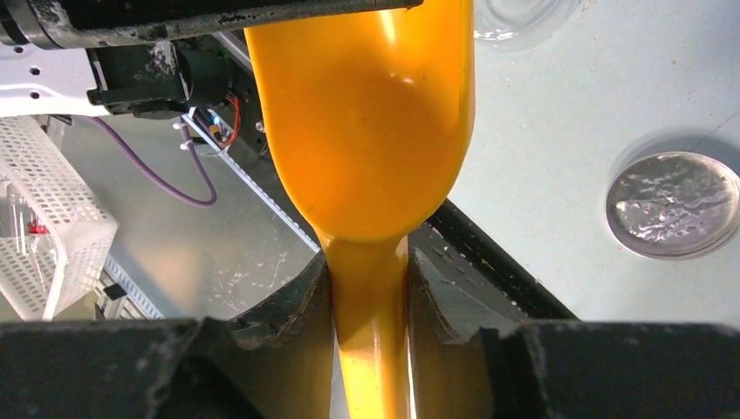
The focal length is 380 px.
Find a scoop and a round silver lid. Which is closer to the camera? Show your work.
Scoop: pixel (363, 74), depth ≈ 9.7 cm
Round silver lid: pixel (674, 194), depth ≈ 28.7 cm
Comparison: 9.7 < 28.7
Answer: scoop
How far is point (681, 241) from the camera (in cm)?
29.1
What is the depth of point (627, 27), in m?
0.28
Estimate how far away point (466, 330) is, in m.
0.07
